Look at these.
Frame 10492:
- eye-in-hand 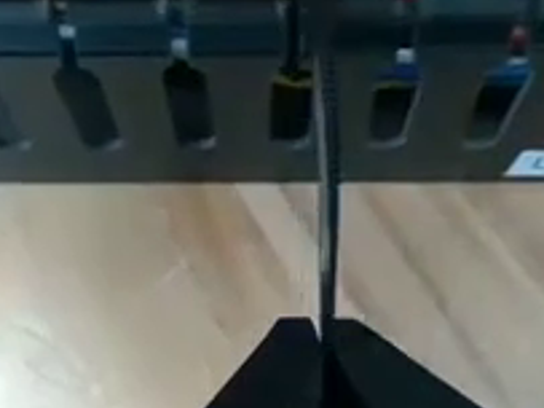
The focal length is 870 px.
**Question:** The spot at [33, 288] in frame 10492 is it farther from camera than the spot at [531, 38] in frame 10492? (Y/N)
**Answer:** Y

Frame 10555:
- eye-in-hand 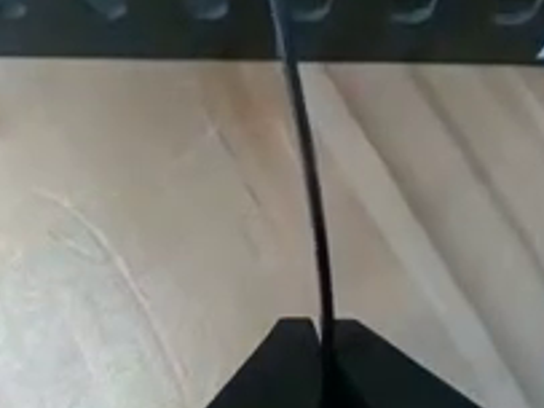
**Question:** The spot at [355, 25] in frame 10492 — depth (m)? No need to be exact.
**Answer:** 0.11

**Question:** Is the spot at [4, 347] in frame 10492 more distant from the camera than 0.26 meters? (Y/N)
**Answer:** N

